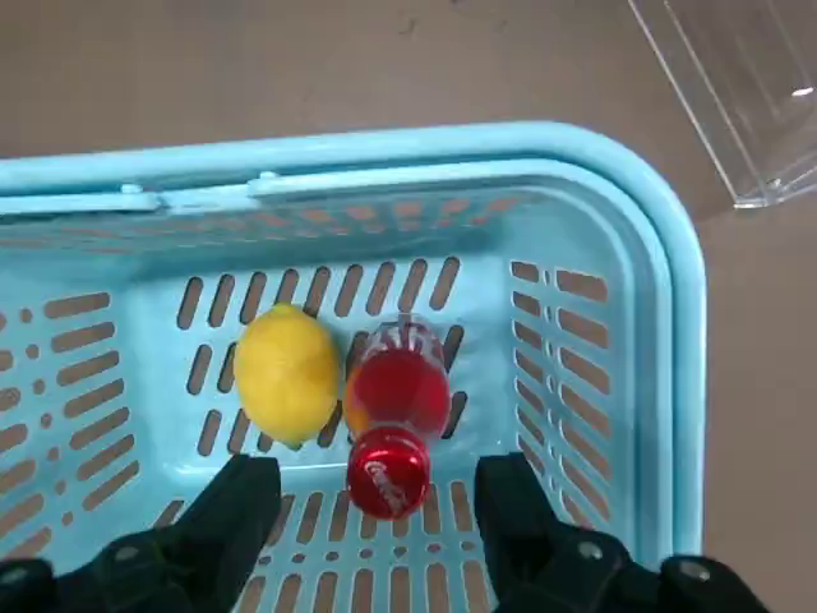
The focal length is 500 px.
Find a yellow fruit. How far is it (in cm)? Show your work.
Position in the image: (287, 373)
Edges: (254, 424), (321, 324)
Apparent size = sqrt((321 - 254)**2 + (424 - 324)**2) = 120 px
True size ~ 7.2 cm
Distance from the camera = focal length * true size / apparent size = 500 * 7.2 / 120 = 30.0 cm
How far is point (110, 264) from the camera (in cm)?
30.9
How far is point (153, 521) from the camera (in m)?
0.319
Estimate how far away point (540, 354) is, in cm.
27.6
